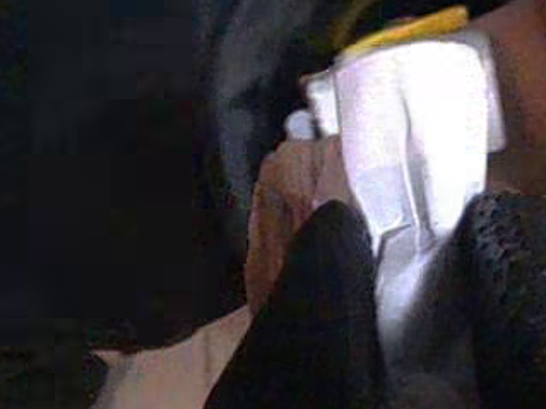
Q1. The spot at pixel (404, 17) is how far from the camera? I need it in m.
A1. 0.455 m

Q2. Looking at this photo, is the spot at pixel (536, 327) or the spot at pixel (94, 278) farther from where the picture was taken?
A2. The spot at pixel (94, 278)

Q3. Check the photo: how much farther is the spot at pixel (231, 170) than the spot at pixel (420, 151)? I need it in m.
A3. 0.289 m

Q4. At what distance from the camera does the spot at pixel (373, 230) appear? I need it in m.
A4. 0.093 m

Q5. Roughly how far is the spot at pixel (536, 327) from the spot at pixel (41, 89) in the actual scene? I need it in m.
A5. 0.388 m

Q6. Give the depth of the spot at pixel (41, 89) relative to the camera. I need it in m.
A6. 0.411 m

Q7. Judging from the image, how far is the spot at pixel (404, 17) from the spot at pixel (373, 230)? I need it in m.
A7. 0.391 m

